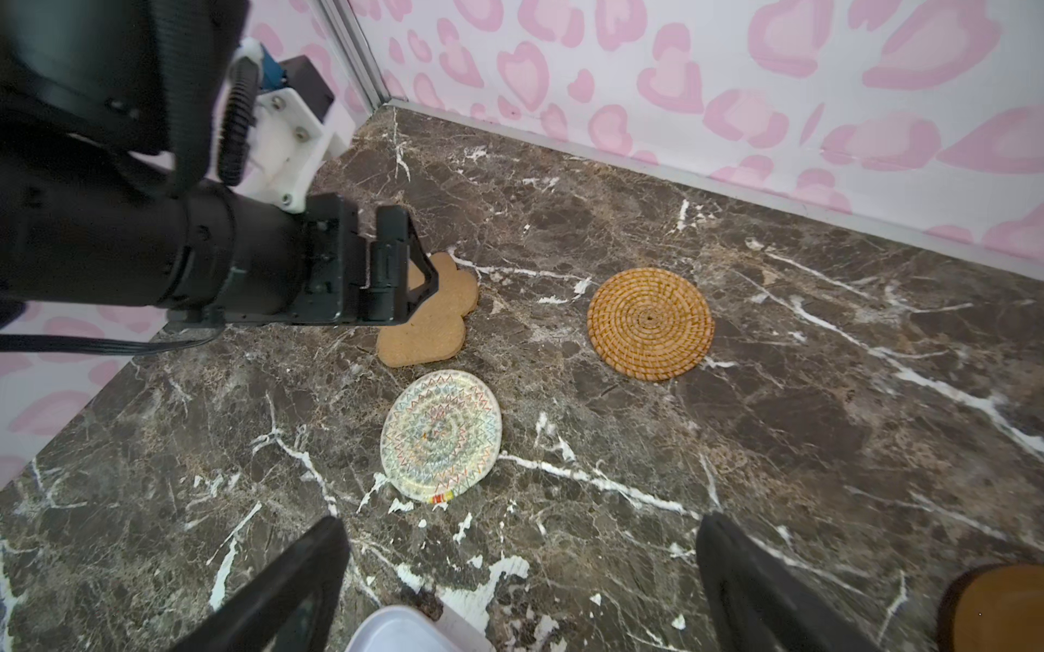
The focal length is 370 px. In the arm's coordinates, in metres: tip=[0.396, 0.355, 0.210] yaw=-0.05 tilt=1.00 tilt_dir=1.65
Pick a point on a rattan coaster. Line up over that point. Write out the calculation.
Rattan coaster: pixel (650, 322)
Where the gripper would land: (567, 544)
Gap right in the image ≈ 0.085 m
Gap up in the image ≈ 0.161 m
Image right, in the arm's axes = (cos(yaw), sin(yaw)) = (cos(-0.05), sin(-0.05)) = (0.999, -0.050)
Image up, in the arm's axes = (-sin(yaw), cos(yaw)) = (0.050, 0.999)
Move = gap right × image right + gap up × image up = 0.085 × (0.999, -0.050) + 0.161 × (0.050, 0.999) = (0.093, 0.157) m
New position = tip + move = (0.396, 0.355) + (0.093, 0.157) = (0.489, 0.512) m
Length of the move = √(0.093² + 0.157²) = 0.182 m
Lined up to begin with (within 0.02 m)? 0.182 ≥ 0.02, so no
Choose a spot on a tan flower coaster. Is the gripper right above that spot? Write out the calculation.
Tan flower coaster: pixel (422, 340)
Where the gripper would land: (567, 544)
Gap right in the image ≈ -0.129 m
Gap up in the image ≈ 0.163 m
Image right, in the arm's axes = (cos(yaw), sin(yaw)) = (cos(-0.05), sin(-0.05)) = (0.999, -0.050)
Image up, in the arm's axes = (-sin(yaw), cos(yaw)) = (0.050, 0.999)
Move = gap right × image right + gap up × image up = -0.129 × (0.999, -0.050) + 0.163 × (0.050, 0.999) = (-0.121, 0.169) m
New position = tip + move = (0.396, 0.355) + (-0.121, 0.169) = (0.275, 0.524) m
Length of the move = √((-0.121)² + 0.169²) = 0.208 m
Lined up (within 0.02 m)? 0.208 ≥ 0.02, so no
